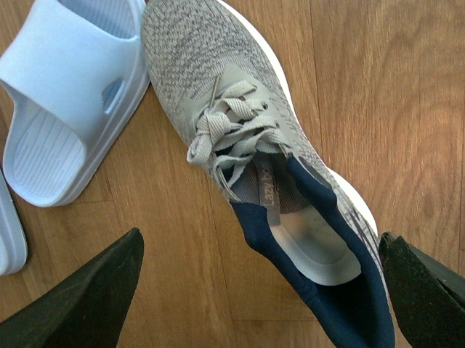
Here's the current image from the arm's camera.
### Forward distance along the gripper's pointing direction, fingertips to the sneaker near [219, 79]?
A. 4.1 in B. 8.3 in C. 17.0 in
A.

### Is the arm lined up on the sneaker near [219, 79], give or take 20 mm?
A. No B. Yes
A.

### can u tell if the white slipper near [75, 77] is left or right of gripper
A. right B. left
B.

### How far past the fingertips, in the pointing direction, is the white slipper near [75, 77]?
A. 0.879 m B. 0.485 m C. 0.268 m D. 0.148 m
D.

